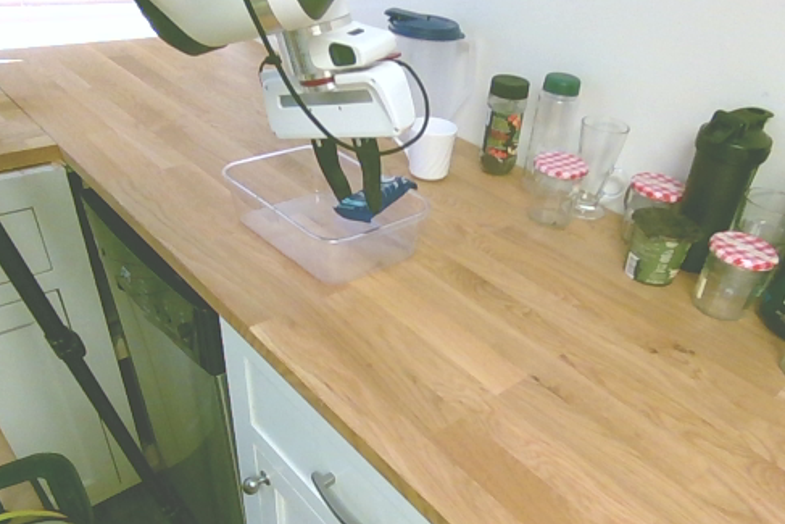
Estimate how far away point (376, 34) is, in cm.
67.2
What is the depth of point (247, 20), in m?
0.576
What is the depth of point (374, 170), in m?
0.761
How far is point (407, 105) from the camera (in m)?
0.691
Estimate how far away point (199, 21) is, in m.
0.577
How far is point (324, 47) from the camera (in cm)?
65.7
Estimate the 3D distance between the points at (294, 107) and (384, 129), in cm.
13.0
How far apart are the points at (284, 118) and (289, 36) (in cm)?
12.1
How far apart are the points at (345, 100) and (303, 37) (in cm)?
7.8
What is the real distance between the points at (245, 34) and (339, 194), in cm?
23.8
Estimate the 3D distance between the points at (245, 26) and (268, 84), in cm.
16.8
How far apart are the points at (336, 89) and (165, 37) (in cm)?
18.4
